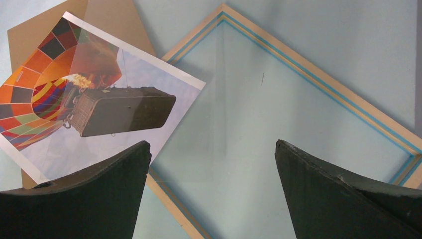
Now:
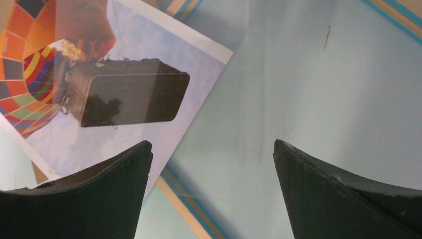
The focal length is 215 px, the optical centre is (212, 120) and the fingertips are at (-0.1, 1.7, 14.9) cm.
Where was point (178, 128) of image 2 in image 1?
[165, 133]
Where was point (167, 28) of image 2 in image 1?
[161, 68]
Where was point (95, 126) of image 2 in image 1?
[95, 135]
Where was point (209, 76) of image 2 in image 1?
[189, 97]
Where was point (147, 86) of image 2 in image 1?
[144, 104]
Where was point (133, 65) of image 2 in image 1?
[133, 91]
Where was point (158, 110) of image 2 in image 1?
[151, 120]
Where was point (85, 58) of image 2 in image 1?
[94, 86]
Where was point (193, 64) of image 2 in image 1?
[179, 90]
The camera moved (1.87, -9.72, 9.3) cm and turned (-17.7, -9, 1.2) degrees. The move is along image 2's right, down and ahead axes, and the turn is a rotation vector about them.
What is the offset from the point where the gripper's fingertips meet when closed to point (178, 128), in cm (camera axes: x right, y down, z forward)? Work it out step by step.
Match in image 1: (165, 133)
Lens distortion: small
Without the rotation = (165, 133) rotated by (17.7, 9, -1.2) degrees = (198, 66)
Shift in y = 66 − 128 = -62 px
Pixels from centre = 66 − 120 = -54 px
Depth = (focal length × move down − pixels from centre × move ahead) / shift = (215 × (-9.72) − (-54) × 9.3) / (-62) = (-2089.8 − (-502.2)) / (-62) = -1587.6 / (-62) = 25.6 cm
Right of the camera = (x − centre x) × depth / focal length = (178 − 212) × 25.6 / 215 = -4.0 cm
Down from the camera = (y − centre y) × depth / focal length = (128 − 120) × 25.6 / 215 = 1.0 cm
Offset = (right, down, depth) − fingertips = (-4.0, 1.0, 25.6) − (-0.1, 1.7, 14.9) = (-3.9, -0.7, 10.7) cm
Between the fingers? no
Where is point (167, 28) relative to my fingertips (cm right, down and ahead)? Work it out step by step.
Match in image 1: (161, 68)
Lens distortion: small
Without the rotation = (161, 68) rotated by (17.7, 9, -1.2) degrees = (190, -7)
Shift in y = -7 − 28 = -35 px
Pixels from centre = -7 − 120 = -127 px
Depth = (focal length × move down − pixels from centre × move ahead) / shift = (215 × (-9.72) − (-127) × 9.3) / (-35) = (-2089.8 − (-1181.1)) / (-35) = -908.7 / (-35) = 26.0 cm
Right of the camera ≈ -5.5 cm
Down from the camera ≈ -11.3 cm
Offset = (right, down, depth) − fingertips = (-5.5, -11.3, 26.0) − (-0.1, 1.7, 14.9) = (-5.4, -13.0, 11.1) cm
Between the fingers? no
